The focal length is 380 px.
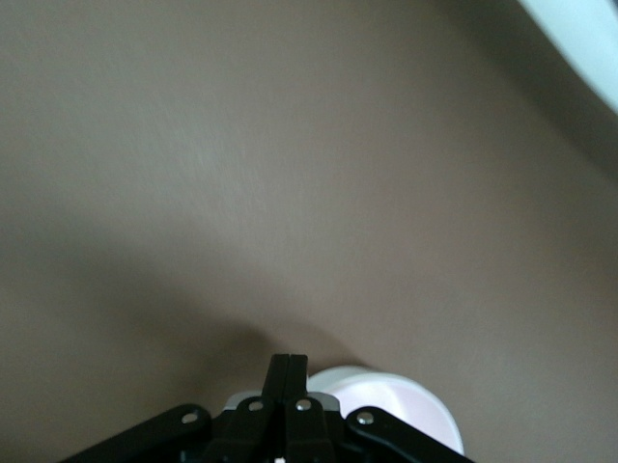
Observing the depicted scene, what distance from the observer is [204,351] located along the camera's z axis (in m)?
0.23

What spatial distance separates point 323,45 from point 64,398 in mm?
259

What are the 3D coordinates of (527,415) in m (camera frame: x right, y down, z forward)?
(0.173, 0.144, 0.297)

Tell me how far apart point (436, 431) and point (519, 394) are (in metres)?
0.09

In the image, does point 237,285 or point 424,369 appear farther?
point 424,369

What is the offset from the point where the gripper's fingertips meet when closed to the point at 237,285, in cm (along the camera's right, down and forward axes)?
(-3.6, -3.1, 6.7)

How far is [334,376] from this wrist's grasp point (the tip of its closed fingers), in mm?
84

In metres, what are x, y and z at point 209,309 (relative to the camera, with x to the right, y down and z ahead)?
(-0.063, 0.045, 0.227)

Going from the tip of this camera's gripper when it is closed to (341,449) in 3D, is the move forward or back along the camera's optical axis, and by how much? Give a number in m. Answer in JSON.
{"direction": "back", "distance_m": 0.057}

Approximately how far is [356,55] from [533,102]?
0.472 ft

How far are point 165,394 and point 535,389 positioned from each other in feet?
0.91

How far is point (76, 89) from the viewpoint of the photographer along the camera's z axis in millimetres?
201

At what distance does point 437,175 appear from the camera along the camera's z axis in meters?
0.26

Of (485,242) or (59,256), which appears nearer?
(59,256)

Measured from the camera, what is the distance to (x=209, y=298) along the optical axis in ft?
0.74

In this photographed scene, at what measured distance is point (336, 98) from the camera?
0.784 feet

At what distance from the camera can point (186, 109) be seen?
21.6 centimetres

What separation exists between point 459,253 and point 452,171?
0.194ft

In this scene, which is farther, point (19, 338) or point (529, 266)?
point (529, 266)

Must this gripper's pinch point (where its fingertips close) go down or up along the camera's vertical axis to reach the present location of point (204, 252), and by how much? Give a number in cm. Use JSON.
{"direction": "up", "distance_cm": 5.2}

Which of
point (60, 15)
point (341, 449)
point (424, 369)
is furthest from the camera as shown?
point (424, 369)

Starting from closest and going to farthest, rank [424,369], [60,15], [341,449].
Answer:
[341,449]
[60,15]
[424,369]

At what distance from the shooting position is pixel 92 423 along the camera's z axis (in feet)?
0.70

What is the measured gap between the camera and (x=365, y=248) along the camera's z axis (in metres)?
0.25

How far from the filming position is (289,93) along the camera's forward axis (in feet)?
0.76

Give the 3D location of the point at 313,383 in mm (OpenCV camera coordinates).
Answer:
(1, 94, 238)

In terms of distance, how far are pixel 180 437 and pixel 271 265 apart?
139 mm
